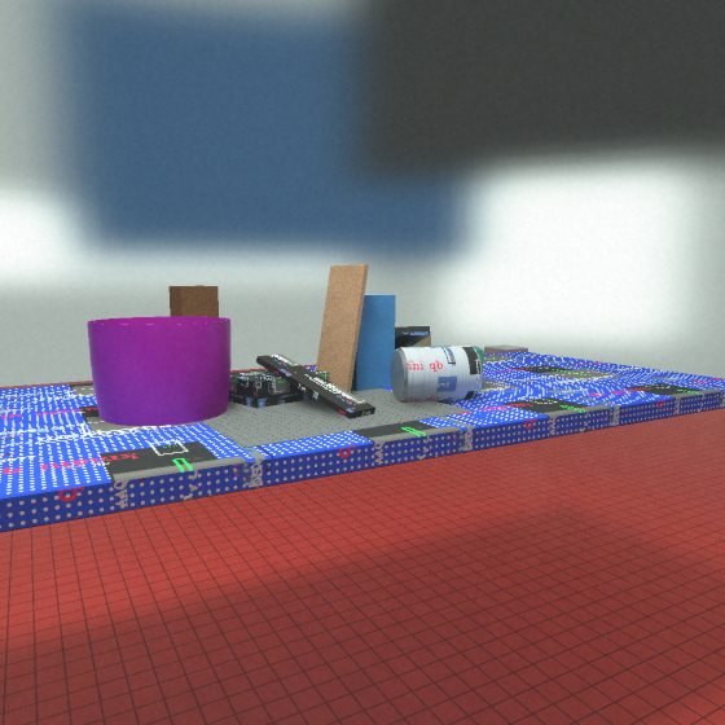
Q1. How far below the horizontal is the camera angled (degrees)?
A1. about 7°

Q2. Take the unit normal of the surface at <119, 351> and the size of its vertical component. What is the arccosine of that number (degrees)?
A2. about 89°

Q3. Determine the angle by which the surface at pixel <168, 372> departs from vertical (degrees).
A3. about 3°

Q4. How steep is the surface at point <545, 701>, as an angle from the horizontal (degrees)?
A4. about 0°

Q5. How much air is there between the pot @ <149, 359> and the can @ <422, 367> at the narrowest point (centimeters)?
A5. about 22 centimetres

